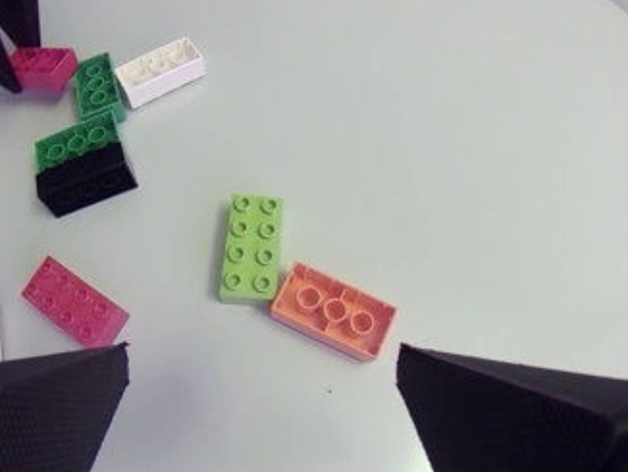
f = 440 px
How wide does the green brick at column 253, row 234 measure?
0.029 meters
